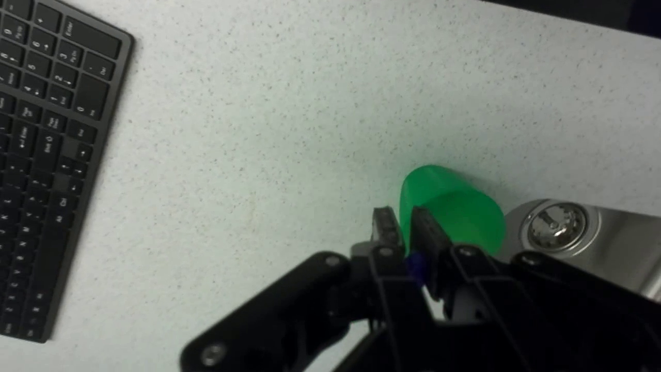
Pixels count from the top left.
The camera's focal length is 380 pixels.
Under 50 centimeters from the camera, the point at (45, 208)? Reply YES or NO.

YES.

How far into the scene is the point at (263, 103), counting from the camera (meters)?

0.321

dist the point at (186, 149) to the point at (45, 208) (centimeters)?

14.7

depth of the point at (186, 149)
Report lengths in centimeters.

33.8

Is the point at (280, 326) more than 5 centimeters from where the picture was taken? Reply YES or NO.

YES.

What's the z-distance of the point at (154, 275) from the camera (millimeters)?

400

